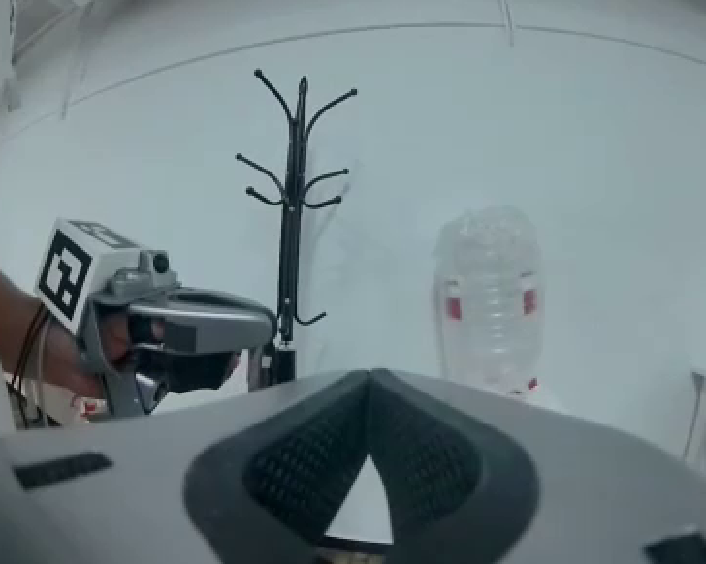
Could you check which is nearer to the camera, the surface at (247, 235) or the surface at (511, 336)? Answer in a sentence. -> That's the surface at (511, 336).
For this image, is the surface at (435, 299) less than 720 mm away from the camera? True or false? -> false
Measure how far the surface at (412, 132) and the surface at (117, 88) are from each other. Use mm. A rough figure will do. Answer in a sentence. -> They're about 1706 mm apart.
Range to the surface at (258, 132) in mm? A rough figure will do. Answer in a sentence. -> That's 1010 mm.
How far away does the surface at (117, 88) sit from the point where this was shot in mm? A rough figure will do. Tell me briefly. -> Approximately 1191 mm.
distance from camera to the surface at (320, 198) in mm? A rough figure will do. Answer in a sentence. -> I'd say 977 mm.
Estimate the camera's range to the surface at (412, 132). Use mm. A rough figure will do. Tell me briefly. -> Around 897 mm.
